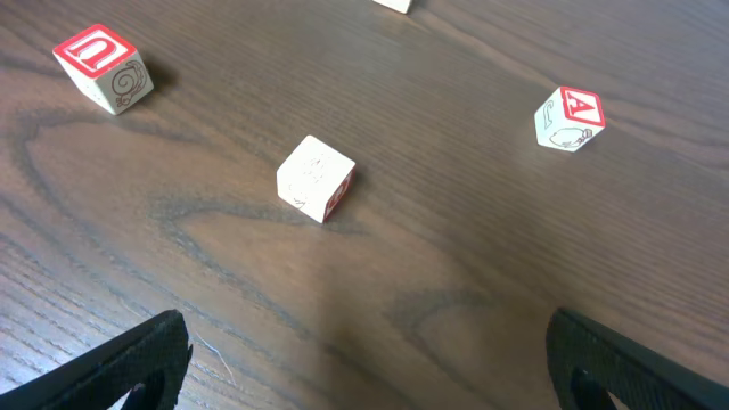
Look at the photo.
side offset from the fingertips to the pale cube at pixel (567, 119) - right: 5.2 inches
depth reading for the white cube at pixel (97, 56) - 7.7 inches
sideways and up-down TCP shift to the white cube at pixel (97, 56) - left: 5.6 inches, then up: 2.4 inches
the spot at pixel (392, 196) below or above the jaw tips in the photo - above
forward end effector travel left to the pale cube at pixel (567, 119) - 6.7 inches
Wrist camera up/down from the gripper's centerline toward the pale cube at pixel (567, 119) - up
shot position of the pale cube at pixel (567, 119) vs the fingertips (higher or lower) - higher
